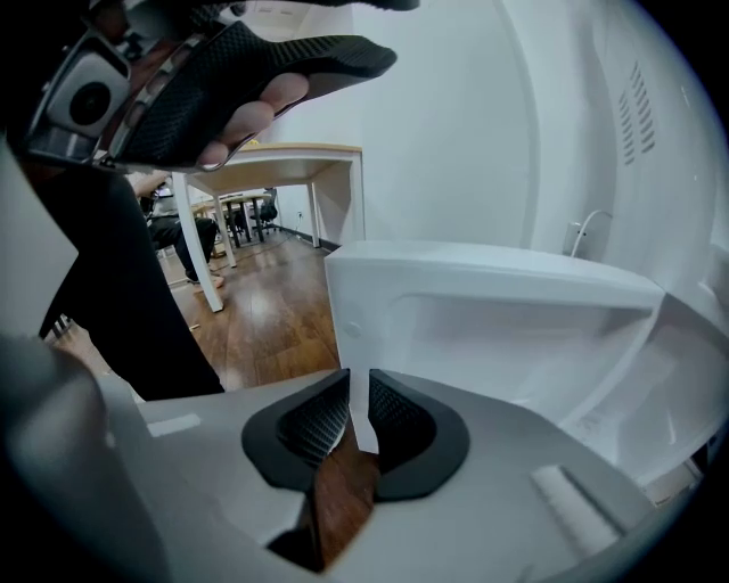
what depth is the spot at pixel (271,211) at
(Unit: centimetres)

Roughly 300.5 centimeters.

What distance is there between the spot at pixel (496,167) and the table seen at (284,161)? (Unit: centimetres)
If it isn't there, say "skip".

Roughly 86.1 centimeters.

